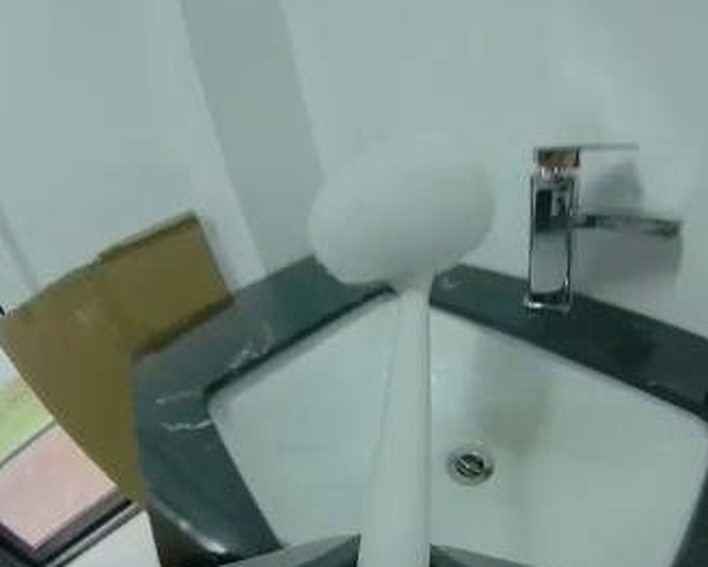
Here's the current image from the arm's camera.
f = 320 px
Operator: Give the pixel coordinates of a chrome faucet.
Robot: (566,225)
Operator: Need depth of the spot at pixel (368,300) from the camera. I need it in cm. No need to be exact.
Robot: 50
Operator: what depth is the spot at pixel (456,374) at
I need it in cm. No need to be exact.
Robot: 32
